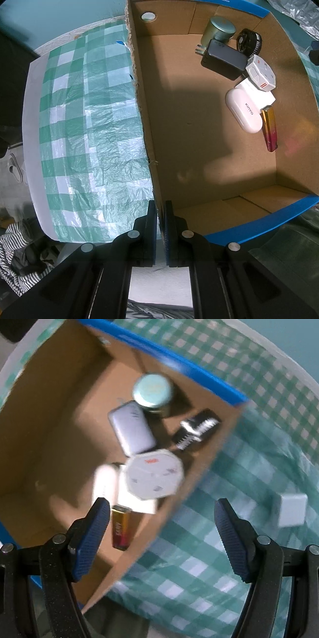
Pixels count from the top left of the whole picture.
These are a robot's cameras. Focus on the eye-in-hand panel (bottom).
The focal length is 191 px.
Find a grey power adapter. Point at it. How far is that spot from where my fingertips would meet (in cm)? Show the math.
Where the fingertips would meet: at (164, 505), depth ~ 12.9 cm
Grey power adapter: at (132, 428), depth ~ 22.5 cm
Ahead = object depth - fingertip depth = 22.5 - 12.9 = 9.6 cm
Right of the fingertips ~ -3.8 cm
Down from the fingertips ~ -6.6 cm
Straight-line distance = sqrt(ahead**2 + right**2 + down**2) = sqrt(9.6**2 + (-3.8)**2 + (-6.6)**2) = 12.3 cm
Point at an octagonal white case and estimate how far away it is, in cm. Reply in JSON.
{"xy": [154, 474], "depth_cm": 20.8}
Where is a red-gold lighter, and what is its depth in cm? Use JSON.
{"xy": [120, 527], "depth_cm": 23.8}
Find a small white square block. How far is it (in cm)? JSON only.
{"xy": [291, 510], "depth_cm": 21.5}
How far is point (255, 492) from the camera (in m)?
0.247
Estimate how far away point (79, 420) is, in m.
0.270
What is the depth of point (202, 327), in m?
0.596
